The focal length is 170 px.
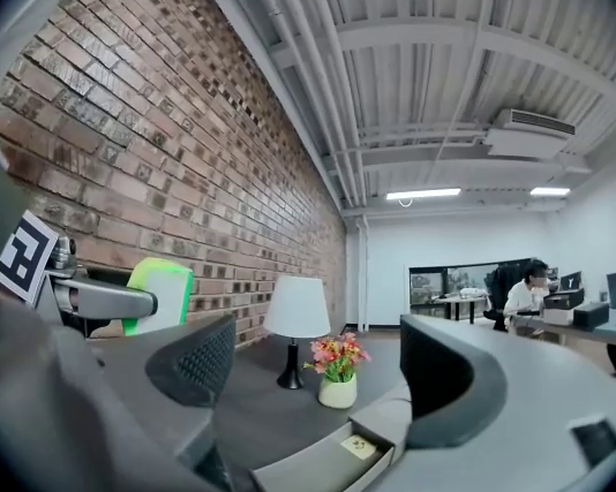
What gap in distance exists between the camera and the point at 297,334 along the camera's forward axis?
453 millimetres

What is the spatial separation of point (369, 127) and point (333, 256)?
1.886 meters

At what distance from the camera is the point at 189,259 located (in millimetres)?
538

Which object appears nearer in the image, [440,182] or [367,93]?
[367,93]

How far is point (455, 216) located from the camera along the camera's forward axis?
3.147 m

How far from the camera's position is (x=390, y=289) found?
3.444 metres

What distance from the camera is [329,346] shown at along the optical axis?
18.32 inches

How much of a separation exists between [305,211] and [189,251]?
1.152m

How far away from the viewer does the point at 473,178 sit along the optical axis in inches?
87.24

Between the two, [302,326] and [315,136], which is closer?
[302,326]

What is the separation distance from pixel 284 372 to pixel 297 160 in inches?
57.96

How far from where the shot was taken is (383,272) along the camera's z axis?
3.544 meters

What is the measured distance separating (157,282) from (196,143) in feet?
2.045

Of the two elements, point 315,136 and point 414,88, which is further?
point 315,136

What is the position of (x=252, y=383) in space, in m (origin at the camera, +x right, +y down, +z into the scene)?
(-0.185, 0.454, 0.485)

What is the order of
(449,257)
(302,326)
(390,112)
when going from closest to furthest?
(302,326) → (390,112) → (449,257)

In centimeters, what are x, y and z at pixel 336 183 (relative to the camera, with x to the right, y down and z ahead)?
(52.3, -115.6, 307.7)

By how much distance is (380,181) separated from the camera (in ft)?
9.782

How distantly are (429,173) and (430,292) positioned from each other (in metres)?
2.472

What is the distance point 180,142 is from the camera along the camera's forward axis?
0.463 m

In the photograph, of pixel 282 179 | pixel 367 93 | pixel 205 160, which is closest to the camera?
pixel 205 160

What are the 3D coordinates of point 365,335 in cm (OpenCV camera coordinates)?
(108.3, 174.8, 308.4)

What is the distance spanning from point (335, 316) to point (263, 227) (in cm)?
220.5
